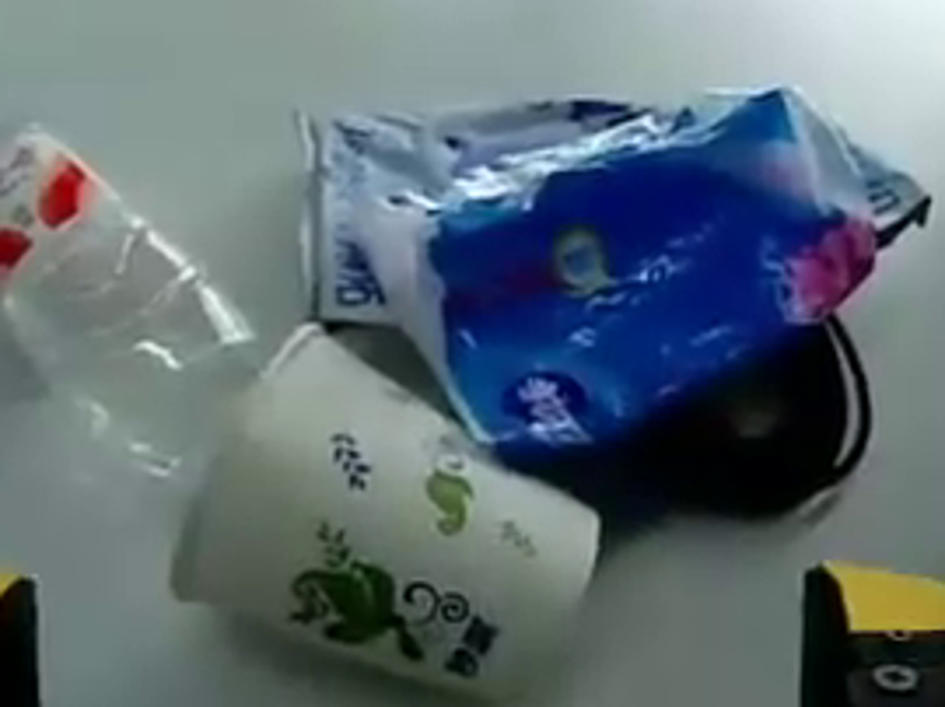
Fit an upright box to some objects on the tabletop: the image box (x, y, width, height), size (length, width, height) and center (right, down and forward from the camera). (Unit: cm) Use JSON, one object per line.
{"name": "white paper cup", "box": [172, 326, 426, 370], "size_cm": [7.9, 6.0, 6.5], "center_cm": [-1.7, 4.9, 16.7]}

